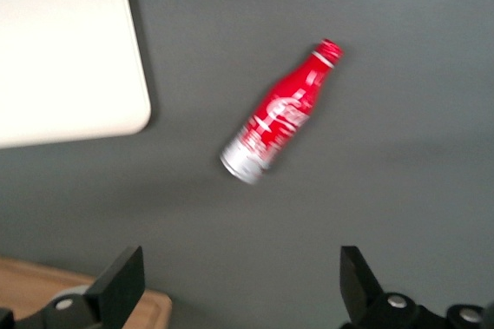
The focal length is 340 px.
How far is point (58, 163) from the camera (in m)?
0.444
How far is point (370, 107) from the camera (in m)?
0.419
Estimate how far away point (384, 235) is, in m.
0.473
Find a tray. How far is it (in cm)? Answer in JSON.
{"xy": [55, 33], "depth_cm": 39.5}
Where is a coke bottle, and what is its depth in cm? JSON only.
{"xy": [281, 113], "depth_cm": 37.2}
